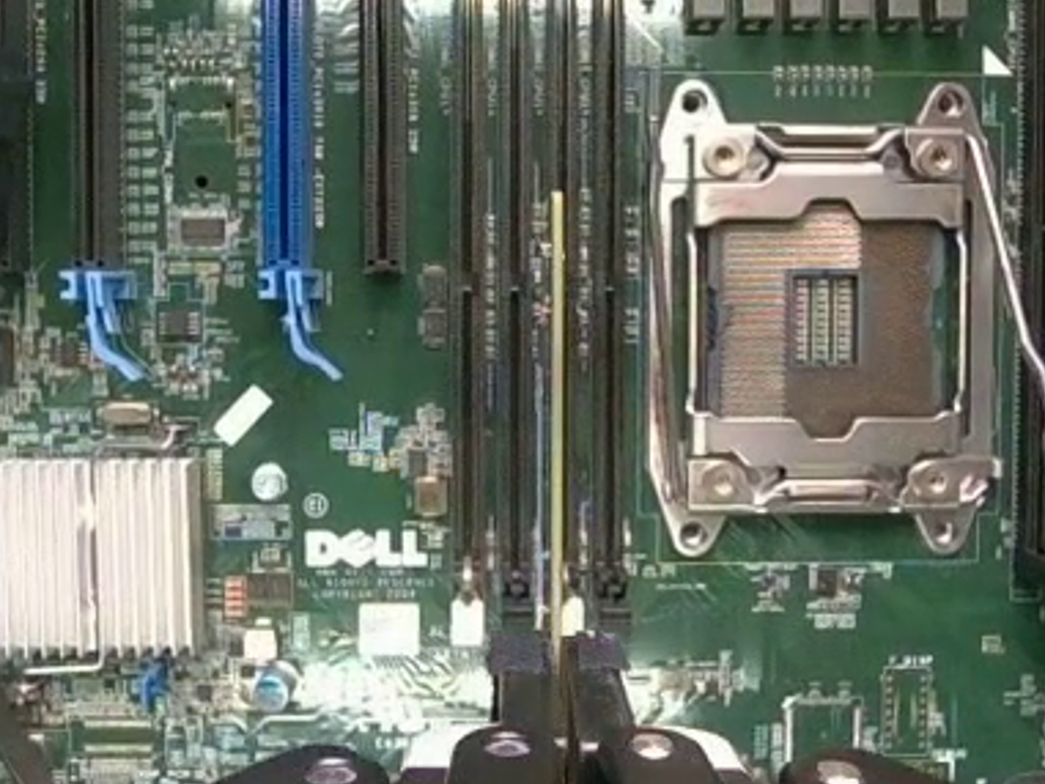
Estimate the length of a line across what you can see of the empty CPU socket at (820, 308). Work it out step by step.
True span ≈ 8.3 cm
Opposite edges: (819, 128), (823, 515)
Span in the image = sqrt((823 - 819)^2 + (515 - 128)^2) = 387 px
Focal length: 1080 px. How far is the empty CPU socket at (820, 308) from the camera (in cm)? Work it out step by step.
Distance from the camera = focal length * true span / span in the image = 1080 * 8.3 / 387 = 23.2 cm
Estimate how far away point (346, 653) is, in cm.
23.8
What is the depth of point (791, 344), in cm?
23.4
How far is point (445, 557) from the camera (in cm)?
23.8
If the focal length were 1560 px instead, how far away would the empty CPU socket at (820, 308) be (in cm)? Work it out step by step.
Distance from the camera = focal length * true span / span in the image = 1560 * 8.3 / 387 = 33.5 cm
